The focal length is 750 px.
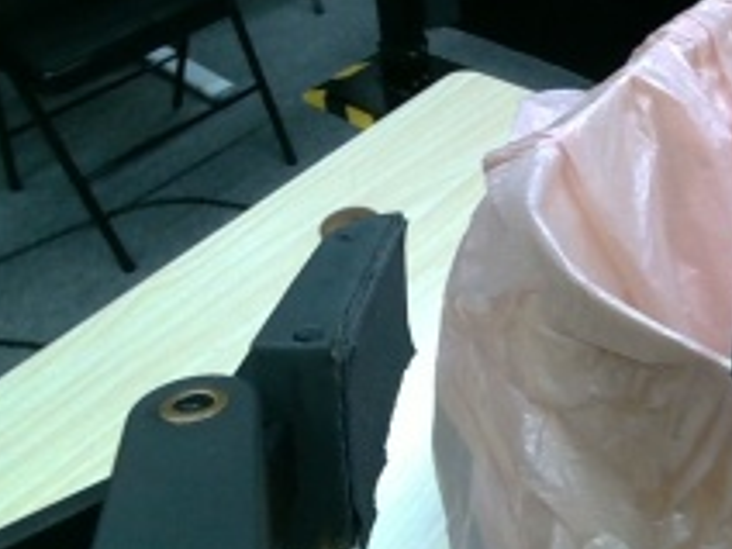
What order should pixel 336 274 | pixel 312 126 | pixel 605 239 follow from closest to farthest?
pixel 336 274 < pixel 605 239 < pixel 312 126

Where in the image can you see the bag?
(643, 291)

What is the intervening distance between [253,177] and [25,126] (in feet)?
1.904

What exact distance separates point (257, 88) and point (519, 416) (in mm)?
1603

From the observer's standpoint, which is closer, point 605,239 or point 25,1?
point 605,239

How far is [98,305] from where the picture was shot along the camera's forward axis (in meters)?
1.529

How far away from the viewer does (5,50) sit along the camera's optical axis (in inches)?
54.56

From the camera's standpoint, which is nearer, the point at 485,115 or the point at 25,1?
the point at 485,115

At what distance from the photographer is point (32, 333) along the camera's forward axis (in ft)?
4.918

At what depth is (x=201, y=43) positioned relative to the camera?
2.217 metres

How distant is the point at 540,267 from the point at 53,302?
1.543 metres

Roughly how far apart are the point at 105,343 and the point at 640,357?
0.500m

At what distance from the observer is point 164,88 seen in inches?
81.00

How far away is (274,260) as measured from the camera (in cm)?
59.1

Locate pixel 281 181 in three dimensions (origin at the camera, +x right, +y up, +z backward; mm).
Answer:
(-181, 209, -1729)

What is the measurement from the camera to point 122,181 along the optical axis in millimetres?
1801

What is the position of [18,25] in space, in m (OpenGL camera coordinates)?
(-0.600, 0.441, -1.432)

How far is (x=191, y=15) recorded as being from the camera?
4.795ft
